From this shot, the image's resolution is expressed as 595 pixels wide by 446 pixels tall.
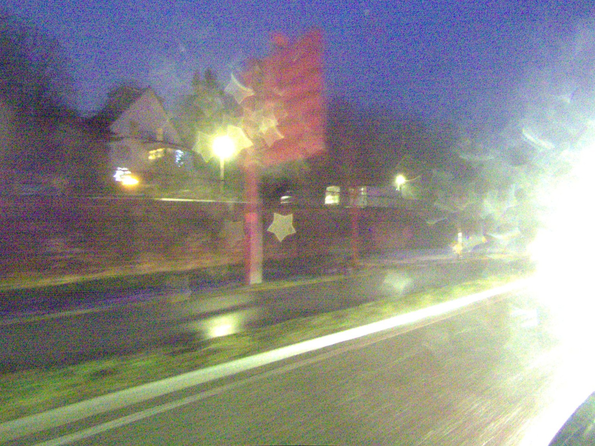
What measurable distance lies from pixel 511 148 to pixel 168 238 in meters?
55.5

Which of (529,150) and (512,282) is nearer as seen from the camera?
(512,282)

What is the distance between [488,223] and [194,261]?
37.4 m

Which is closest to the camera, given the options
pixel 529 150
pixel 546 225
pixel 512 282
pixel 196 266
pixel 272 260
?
pixel 512 282

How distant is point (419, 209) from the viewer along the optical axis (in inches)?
1500

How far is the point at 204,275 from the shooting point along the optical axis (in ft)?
39.9

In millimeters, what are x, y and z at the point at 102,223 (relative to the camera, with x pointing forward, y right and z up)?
(11889, -6293, -14)

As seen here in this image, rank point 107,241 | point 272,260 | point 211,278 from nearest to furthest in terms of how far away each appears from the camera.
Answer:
1. point 211,278
2. point 107,241
3. point 272,260

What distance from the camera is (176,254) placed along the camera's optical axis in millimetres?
14053

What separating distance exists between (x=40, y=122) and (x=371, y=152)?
2483cm

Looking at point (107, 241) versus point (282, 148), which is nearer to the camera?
point (282, 148)

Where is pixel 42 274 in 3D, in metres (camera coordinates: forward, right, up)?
(10.37, -7.16, -1.39)

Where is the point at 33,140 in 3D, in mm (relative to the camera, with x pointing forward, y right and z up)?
(25957, -18635, 5603)

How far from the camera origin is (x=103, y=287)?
9.80 m

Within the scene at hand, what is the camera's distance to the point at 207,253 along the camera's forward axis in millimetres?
15382

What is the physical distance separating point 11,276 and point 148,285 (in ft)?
11.7

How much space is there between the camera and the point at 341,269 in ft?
41.5

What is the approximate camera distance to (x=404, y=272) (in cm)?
1084

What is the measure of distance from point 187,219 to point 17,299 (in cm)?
692

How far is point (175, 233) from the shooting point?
14.2 metres

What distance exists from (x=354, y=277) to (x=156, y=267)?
7.48 m

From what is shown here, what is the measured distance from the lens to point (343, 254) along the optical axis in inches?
859

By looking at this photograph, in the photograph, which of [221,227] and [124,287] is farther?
[221,227]
